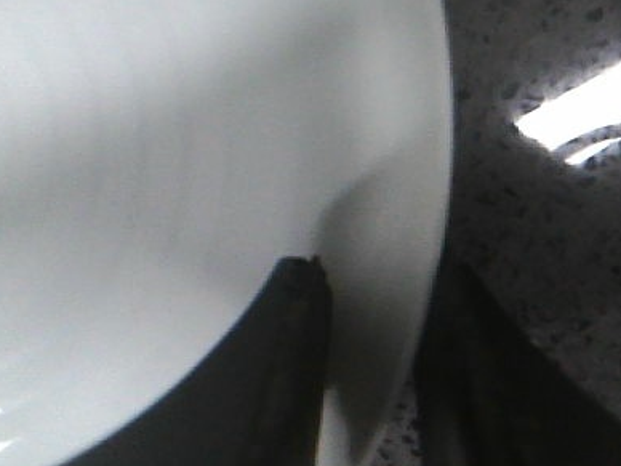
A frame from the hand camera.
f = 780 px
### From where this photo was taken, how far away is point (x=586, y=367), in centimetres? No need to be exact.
Approximately 13 centimetres.

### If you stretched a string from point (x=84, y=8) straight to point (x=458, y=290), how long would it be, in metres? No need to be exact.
Approximately 0.07 metres.

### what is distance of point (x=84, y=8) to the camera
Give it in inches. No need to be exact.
Approximately 5 inches.

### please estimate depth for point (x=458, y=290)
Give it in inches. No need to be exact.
Approximately 4 inches.

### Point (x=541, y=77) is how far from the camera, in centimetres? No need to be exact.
Approximately 12 centimetres.

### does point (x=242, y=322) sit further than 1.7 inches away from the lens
Yes.

